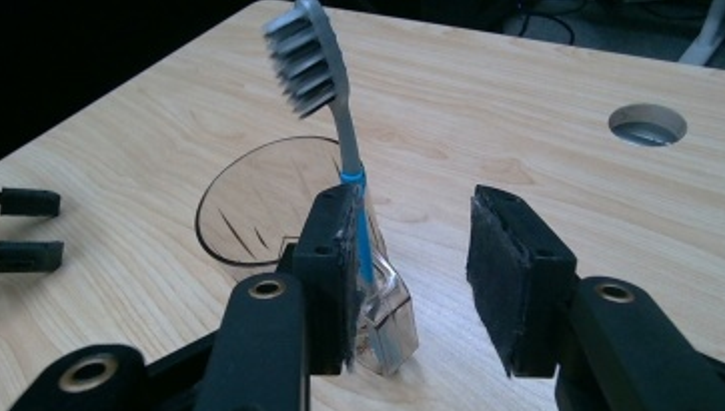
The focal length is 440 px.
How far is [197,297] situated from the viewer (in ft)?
0.971

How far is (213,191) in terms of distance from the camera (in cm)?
21.0

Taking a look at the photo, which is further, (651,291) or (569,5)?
(569,5)

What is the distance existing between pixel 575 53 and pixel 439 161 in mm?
180

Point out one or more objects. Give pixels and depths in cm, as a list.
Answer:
- mug (261, 201): 23.1 cm
- toothbrush (343, 141): 14.0 cm

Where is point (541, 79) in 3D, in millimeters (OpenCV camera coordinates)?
(157, -110, 373)

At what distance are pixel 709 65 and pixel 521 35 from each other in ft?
2.098

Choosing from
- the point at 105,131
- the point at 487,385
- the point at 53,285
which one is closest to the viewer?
the point at 487,385

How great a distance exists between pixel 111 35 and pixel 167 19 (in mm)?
109

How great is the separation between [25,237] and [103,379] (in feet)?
1.374

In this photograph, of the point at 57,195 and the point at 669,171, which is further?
the point at 57,195

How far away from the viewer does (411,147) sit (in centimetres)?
35.0

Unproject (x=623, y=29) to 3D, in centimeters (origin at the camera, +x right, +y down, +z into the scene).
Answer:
(98.1, -66.1, 158.3)

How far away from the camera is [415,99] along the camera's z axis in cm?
39.4

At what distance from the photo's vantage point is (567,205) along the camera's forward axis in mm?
277

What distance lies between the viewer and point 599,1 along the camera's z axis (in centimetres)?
154.1

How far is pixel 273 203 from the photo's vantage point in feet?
0.776

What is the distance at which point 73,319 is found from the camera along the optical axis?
1.012ft
